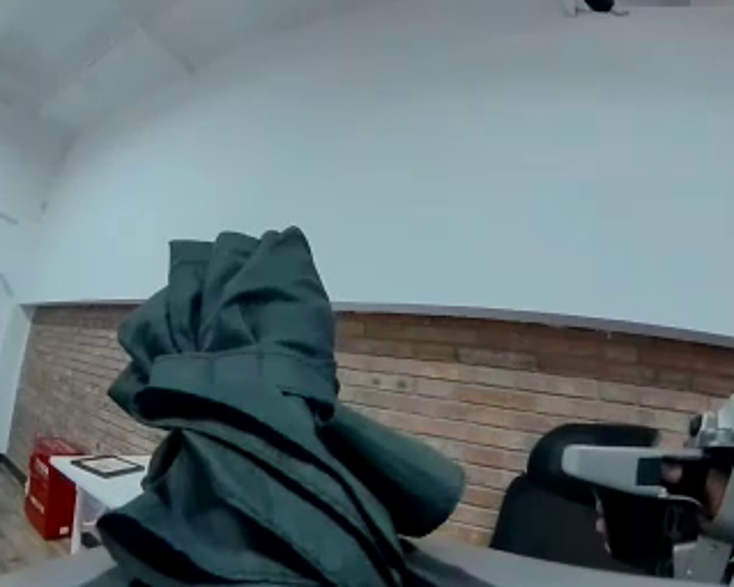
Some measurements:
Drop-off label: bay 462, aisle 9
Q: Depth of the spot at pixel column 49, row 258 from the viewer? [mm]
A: 1905
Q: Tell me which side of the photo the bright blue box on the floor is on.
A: The box on the floor is red, not blue, and it is on the left side.
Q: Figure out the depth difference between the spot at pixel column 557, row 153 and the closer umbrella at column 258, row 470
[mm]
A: 1040
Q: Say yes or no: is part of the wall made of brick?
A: Yes, the lower part.
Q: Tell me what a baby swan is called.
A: A cygnet
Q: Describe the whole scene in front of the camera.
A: A bundle of dark green folded fabric, which looks like a folded umbrella, stands in the foreground. Behind it are a wall with brick below and a plain pale surface above, a black chair back on the right, and a white table with a red box near it on the left. Part of a metallic mechanism shows at the right edge.
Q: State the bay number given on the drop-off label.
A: Bay 462
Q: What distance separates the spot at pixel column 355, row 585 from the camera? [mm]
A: 65
